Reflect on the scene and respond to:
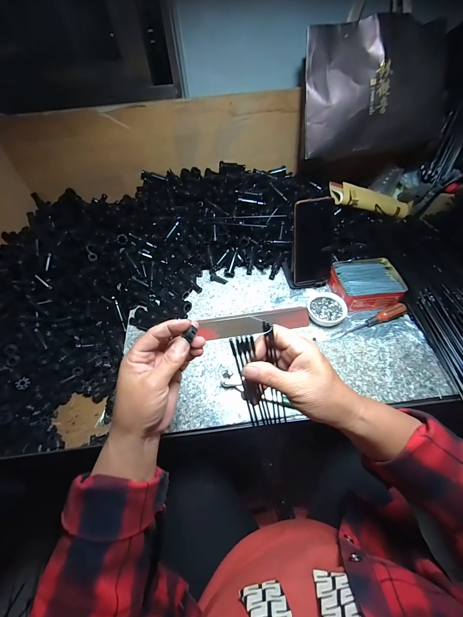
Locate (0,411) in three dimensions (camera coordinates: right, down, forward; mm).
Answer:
(-371, 166, 413)

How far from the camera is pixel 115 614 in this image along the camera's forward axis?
225 mm

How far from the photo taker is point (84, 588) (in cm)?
22.3

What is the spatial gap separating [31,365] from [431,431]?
1.913 ft

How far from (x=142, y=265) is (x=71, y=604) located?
1.639ft

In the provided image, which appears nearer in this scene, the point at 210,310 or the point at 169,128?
the point at 210,310

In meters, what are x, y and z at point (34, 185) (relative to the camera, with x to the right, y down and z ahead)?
(-0.511, -0.320, 0.666)

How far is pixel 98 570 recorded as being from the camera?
0.230 metres

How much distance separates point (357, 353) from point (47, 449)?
1.769 feet

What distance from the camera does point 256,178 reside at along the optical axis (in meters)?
0.642

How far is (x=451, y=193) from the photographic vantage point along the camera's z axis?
0.614m

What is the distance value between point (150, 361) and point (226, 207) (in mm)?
473

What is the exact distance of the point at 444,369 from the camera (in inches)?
17.17

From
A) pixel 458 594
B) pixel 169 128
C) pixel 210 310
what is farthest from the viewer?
pixel 169 128

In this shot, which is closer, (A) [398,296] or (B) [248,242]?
(A) [398,296]

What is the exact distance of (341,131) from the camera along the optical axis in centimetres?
54.3

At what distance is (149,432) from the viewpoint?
25.9 centimetres

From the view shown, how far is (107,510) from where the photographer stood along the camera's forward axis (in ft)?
0.785

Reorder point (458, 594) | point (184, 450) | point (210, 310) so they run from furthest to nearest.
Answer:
point (210, 310) > point (184, 450) > point (458, 594)

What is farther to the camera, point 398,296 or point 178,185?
point 178,185

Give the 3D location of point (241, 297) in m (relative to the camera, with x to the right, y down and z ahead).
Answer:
(0.022, -0.025, 0.561)

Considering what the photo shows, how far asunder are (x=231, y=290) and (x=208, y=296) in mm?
53

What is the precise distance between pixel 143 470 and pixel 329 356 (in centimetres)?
34.3
